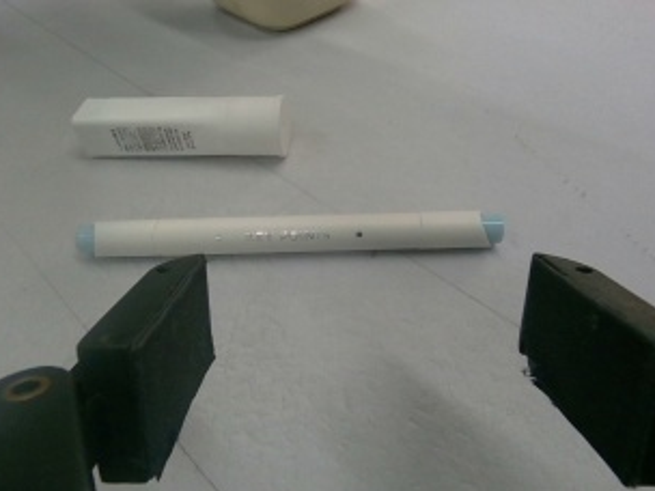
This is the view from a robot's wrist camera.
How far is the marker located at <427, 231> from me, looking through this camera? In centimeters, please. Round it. 16 cm
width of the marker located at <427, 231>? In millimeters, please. 12 mm
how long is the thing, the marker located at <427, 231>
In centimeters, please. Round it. 15 cm
